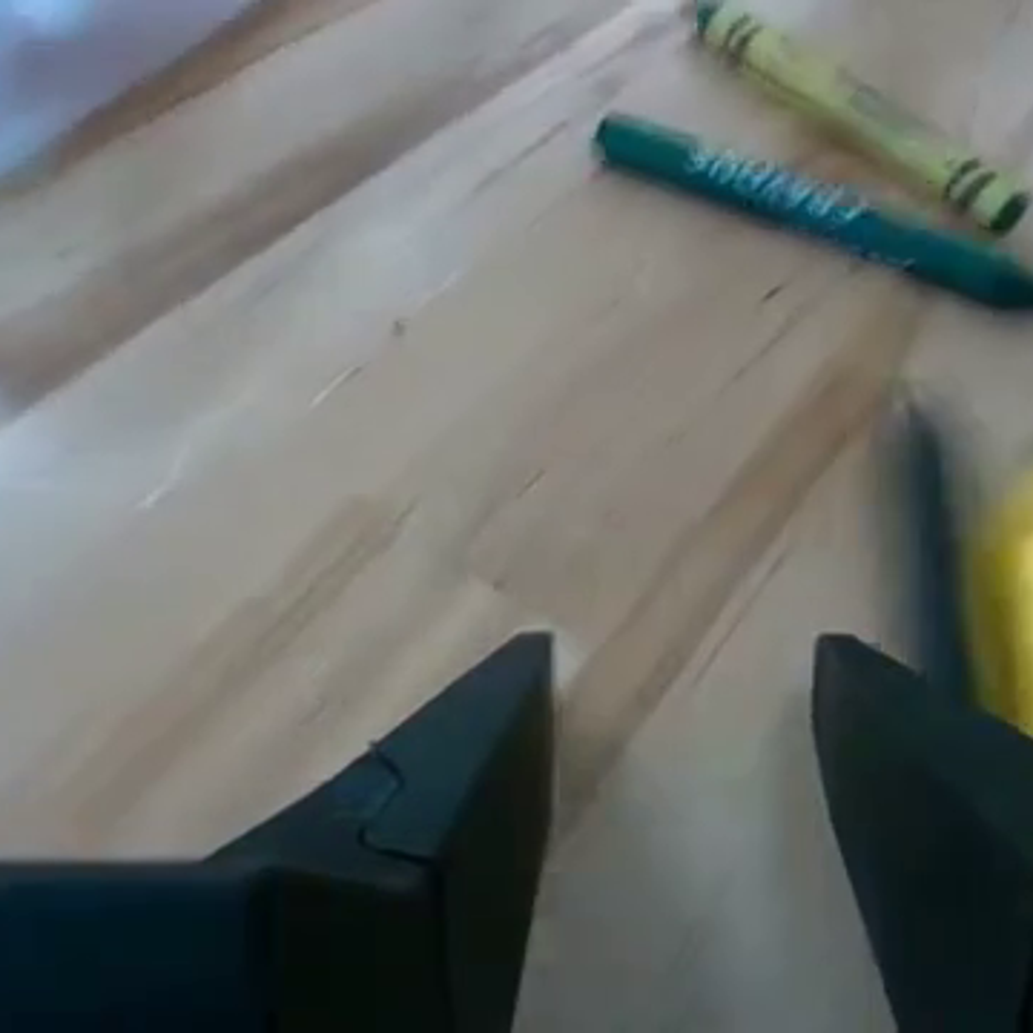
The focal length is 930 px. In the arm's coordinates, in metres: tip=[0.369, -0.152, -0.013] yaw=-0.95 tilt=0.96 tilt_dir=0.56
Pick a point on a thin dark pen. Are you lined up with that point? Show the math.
Thin dark pen: at (925, 538)
Where the gripper would land if lowered straight down: (690, 707)
Gap right in the image: about 0.034 m
Gap up in the image: about 0.025 m
Image right, in the arm's axes = (cos(yaw), sin(yaw)) = (cos(-0.95), sin(-0.95)) = (0.582, -0.813)
Image up, in the arm's axes = (-sin(yaw), cos(yaw)) = (0.813, 0.582)
Move = gap right * image right + gap up * image up = 0.034 * (0.582, -0.813) + 0.025 * (0.813, 0.582) = (0.040, -0.013) m
Goal = tip + move = (0.369, -0.152) + (0.040, -0.013) = (0.409, -0.165) m
Length of the move = sqrt(0.040^2 + (-0.013)^2) = 0.042 m
Lined up (within 0.02 m)? 0.042 >= 0.02, so no
